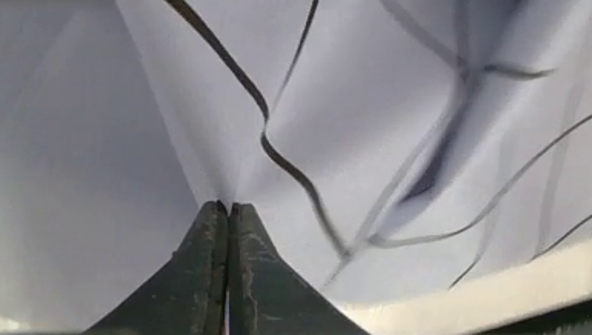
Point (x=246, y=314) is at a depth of 8.5 centimeters.
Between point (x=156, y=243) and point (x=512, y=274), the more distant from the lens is point (x=512, y=274).
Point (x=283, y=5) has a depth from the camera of 25.9 centimeters.
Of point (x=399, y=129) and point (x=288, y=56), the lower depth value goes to point (x=288, y=56).
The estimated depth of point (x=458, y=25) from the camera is 31.0 centimeters.
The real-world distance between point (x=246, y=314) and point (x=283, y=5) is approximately 19.3 centimeters.
